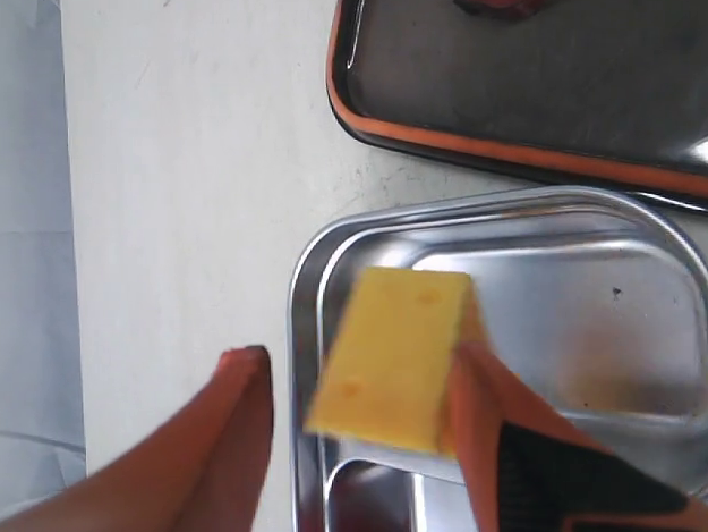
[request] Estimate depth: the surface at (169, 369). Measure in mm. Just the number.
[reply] 389
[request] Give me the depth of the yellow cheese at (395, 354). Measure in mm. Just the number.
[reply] 132
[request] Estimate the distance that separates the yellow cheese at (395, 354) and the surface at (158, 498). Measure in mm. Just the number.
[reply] 73
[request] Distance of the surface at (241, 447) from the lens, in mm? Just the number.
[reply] 102
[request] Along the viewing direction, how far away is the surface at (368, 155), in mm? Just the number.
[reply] 274
